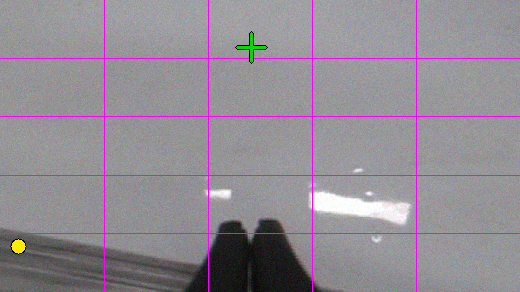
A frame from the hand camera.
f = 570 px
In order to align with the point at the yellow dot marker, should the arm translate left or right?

left

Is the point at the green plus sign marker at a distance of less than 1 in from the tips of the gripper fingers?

No.

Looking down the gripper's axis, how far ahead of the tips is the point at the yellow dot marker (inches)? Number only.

1.7

